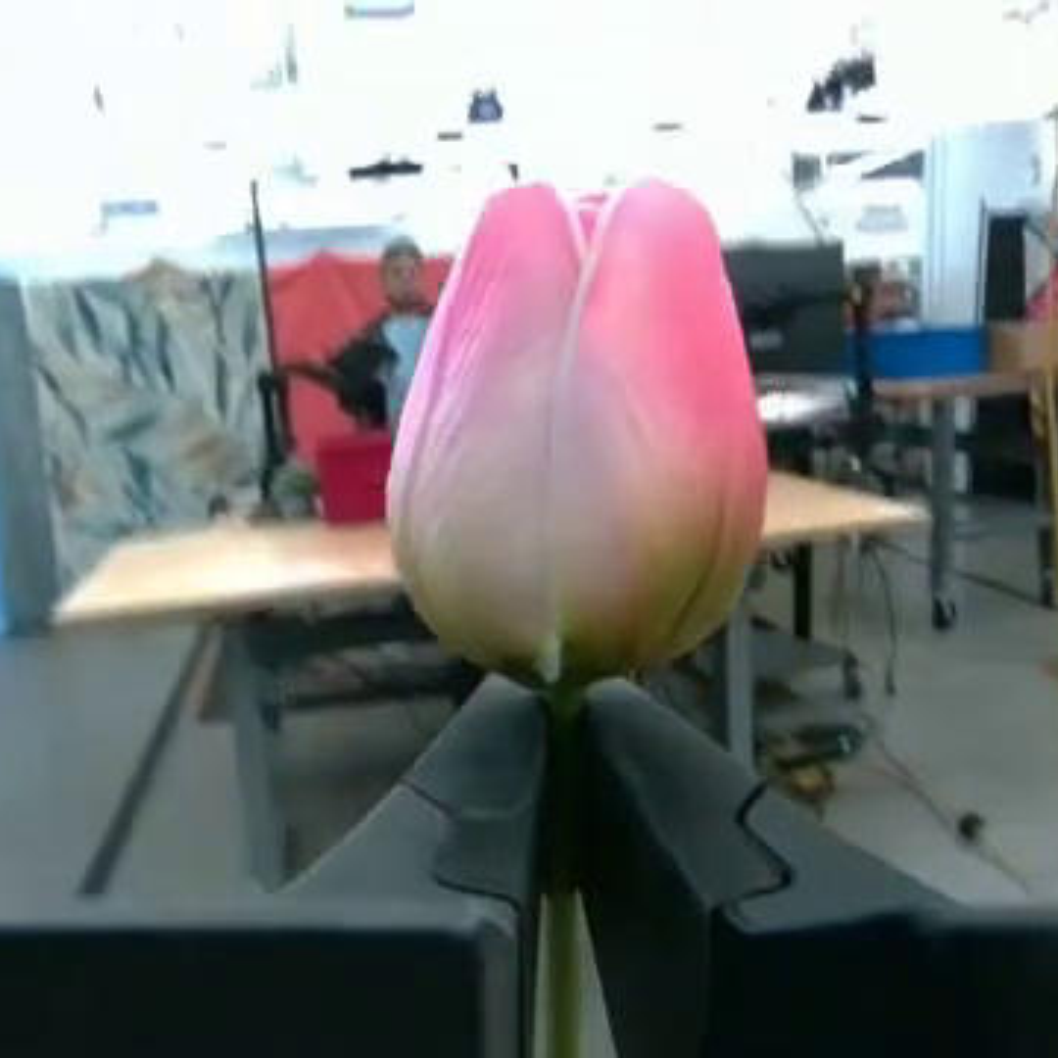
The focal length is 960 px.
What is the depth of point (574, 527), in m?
0.088
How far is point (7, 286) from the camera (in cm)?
446.0
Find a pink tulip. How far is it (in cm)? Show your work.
Pixel: (583, 456)
Edges: (577, 201), (577, 686)
Apparent size = 686 − 201 = 485 px
Actual size ≈ 4.8 cm
Depth = focal length × actual size / apparent size = 960 × 4.8 / 485 = 9.5 cm
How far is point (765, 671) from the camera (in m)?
3.141
